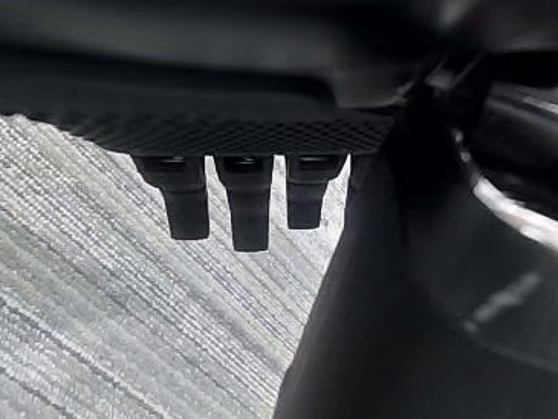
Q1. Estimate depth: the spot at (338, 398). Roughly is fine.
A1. 7 centimeters

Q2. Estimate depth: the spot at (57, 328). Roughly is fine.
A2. 20 centimeters

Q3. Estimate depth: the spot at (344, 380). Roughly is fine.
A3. 7 centimeters

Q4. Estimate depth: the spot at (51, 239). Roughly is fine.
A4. 21 centimeters

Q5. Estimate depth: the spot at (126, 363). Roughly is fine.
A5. 22 centimeters

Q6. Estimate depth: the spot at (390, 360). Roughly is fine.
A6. 6 centimeters

